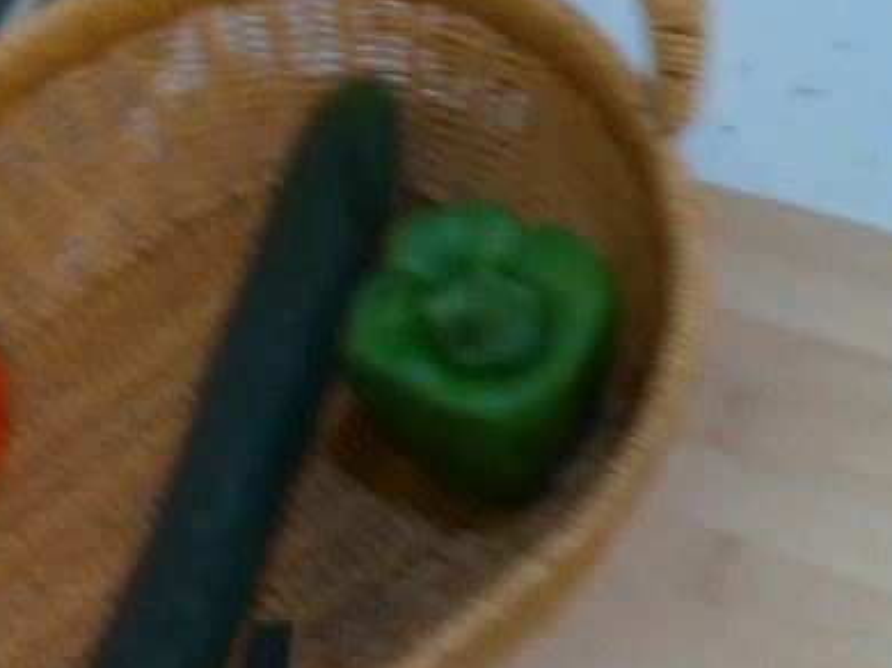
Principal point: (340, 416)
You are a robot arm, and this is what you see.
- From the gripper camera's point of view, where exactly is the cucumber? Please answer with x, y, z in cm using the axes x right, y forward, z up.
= [-3.0, 39.9, -1.5]
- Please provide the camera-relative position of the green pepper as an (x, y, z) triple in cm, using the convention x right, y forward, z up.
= [3.8, 37.0, 2.1]
